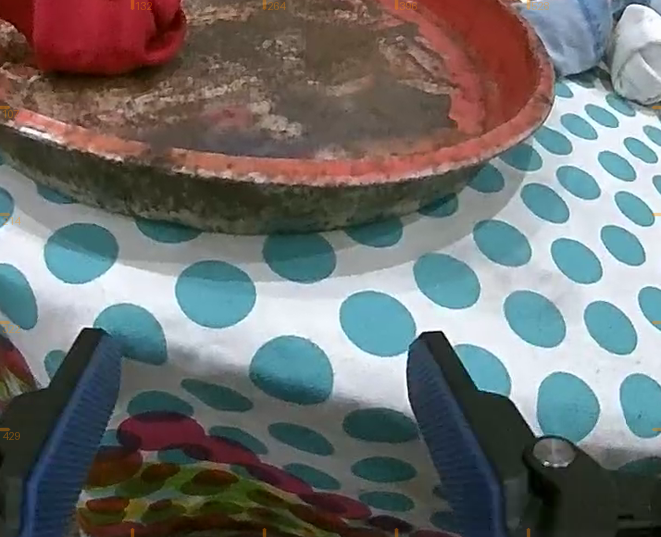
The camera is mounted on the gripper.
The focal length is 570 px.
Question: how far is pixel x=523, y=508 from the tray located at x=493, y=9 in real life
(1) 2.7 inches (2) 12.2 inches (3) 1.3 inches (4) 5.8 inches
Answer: 2

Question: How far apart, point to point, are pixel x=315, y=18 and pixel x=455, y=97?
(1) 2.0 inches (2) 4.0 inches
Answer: 2

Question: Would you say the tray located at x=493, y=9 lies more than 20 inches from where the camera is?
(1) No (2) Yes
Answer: 1

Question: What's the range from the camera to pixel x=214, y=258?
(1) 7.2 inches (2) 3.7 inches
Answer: 1

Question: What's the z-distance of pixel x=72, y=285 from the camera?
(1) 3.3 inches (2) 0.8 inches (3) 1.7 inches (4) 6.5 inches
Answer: 4

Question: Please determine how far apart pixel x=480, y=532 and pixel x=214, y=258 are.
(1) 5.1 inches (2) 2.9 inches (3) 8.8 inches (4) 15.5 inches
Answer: 1

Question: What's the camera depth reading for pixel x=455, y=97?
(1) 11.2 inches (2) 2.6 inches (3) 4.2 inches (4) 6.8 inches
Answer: 1

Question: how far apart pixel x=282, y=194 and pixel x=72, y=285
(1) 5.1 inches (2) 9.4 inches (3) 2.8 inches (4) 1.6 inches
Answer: 3

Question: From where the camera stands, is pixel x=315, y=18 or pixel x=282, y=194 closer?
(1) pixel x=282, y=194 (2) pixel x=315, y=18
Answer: 1

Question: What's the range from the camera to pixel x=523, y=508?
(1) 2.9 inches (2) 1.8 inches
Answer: 1

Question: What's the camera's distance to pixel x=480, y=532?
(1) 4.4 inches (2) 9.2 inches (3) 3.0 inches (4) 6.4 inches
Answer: 3

